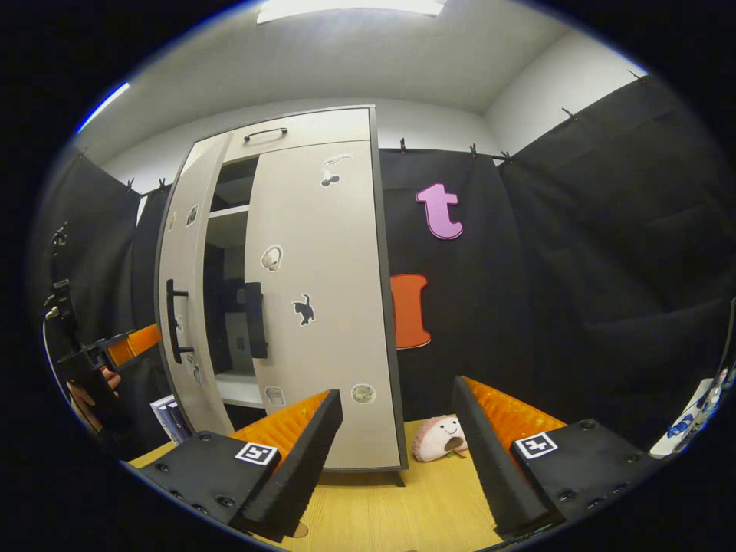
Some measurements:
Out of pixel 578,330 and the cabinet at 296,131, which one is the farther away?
Pixel 578,330.
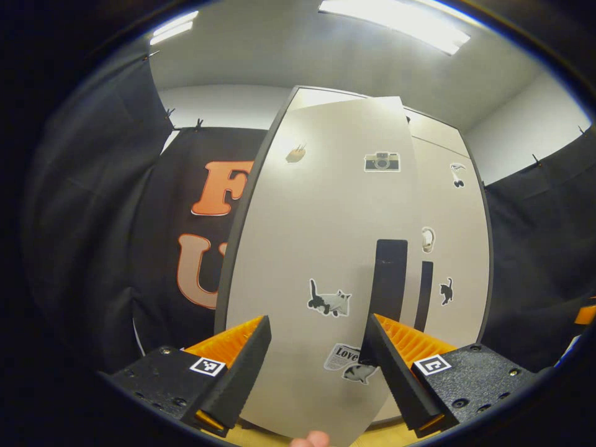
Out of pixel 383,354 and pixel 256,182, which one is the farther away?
Pixel 256,182.
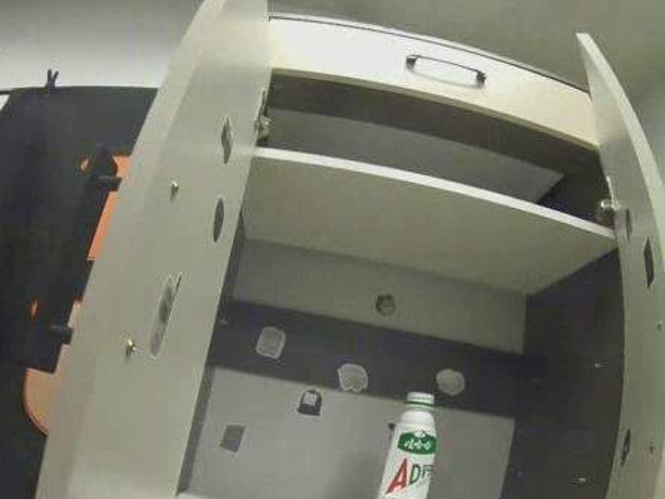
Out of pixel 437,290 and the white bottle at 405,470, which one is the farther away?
Pixel 437,290.
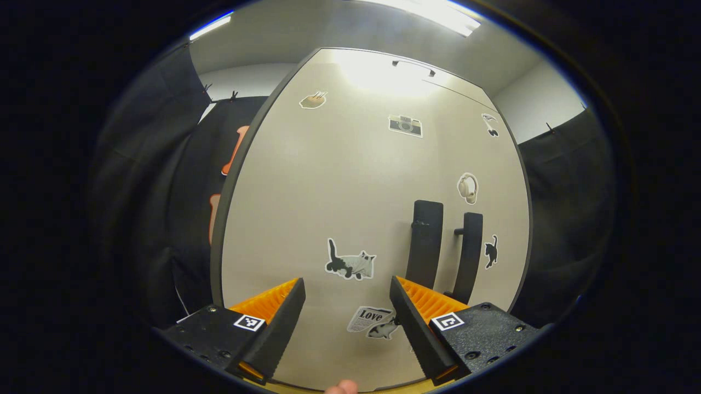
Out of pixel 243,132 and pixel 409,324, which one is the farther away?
Pixel 243,132.
